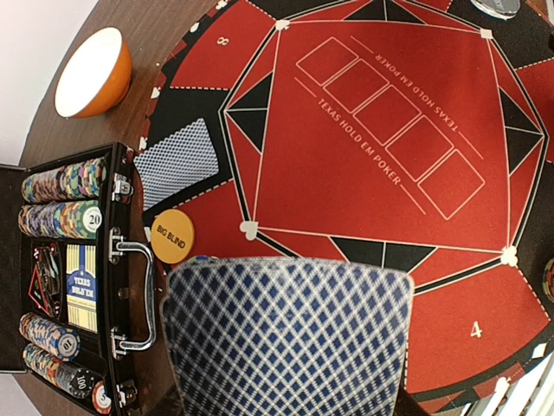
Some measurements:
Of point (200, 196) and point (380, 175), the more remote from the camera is point (200, 196).
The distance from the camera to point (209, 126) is 9.9 in.
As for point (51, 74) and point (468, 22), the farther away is point (51, 74).
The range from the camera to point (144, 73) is 11.4 in.
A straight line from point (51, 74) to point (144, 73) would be 11.0 in long.
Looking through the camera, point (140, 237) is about 10.3 in away.
